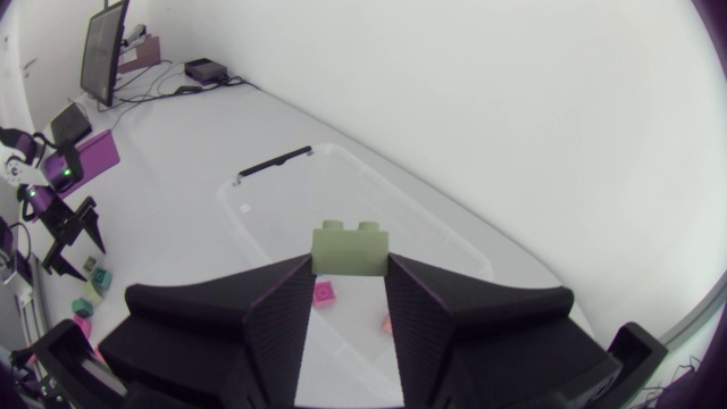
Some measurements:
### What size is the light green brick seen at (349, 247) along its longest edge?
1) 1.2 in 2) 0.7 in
1)

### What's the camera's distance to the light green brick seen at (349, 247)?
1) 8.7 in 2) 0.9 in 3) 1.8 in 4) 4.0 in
4)

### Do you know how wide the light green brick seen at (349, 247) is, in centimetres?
1.9 cm

